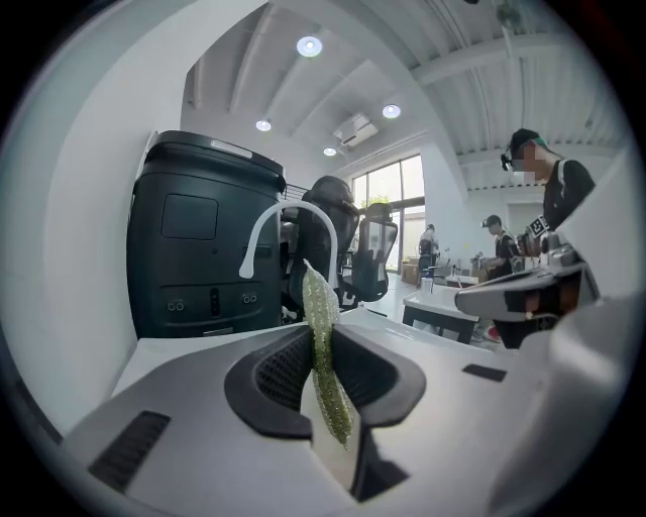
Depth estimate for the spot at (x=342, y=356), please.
0.08 meters
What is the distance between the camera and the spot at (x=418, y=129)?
3.35 meters
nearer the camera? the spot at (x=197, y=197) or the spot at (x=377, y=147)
The spot at (x=197, y=197)
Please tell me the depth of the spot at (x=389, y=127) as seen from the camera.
4.07 meters
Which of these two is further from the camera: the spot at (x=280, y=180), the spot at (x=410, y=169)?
The spot at (x=410, y=169)
